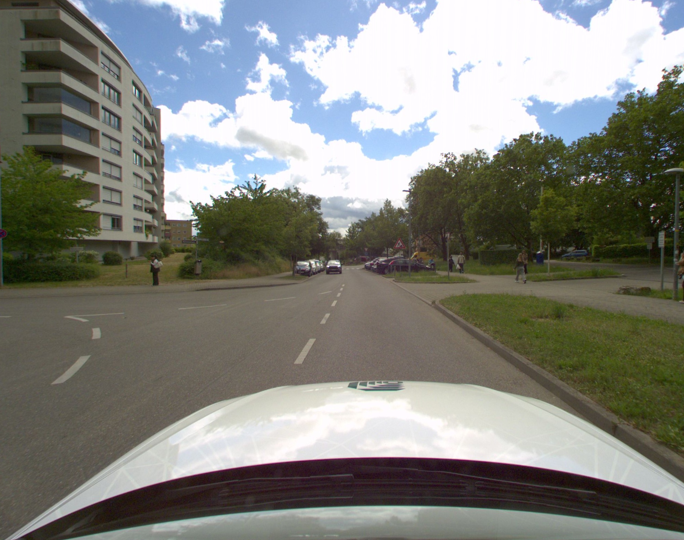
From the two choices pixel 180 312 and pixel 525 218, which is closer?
pixel 180 312

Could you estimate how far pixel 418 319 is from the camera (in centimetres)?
801

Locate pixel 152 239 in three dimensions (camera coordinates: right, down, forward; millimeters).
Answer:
(-29886, -4967, 56560)

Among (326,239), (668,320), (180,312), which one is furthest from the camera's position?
(326,239)

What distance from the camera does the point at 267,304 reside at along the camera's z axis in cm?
1169

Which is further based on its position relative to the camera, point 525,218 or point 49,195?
point 525,218

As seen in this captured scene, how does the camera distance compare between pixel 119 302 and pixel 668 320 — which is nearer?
pixel 668 320

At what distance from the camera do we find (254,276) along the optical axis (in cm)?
2731

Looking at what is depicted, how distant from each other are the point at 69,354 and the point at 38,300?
1148cm

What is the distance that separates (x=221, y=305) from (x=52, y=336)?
4.62m

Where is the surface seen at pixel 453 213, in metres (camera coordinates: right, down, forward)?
(16.88, -8.47, 49.17)

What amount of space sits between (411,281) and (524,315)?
503 inches

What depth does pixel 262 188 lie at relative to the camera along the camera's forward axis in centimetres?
3391

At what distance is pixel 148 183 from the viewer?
4941 centimetres

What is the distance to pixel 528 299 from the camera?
9405 millimetres

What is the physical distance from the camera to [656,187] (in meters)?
21.2

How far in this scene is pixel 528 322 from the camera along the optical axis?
21.4 ft

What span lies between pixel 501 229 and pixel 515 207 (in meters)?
5.70

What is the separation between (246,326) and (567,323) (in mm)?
6759

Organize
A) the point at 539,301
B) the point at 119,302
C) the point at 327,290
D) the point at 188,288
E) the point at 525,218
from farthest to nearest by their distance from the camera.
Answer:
the point at 525,218 > the point at 188,288 > the point at 327,290 > the point at 119,302 > the point at 539,301

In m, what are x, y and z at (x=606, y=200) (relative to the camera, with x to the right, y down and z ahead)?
(19.29, -4.94, 22.67)

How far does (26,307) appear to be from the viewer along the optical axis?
12.7m

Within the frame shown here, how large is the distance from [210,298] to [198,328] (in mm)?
6698
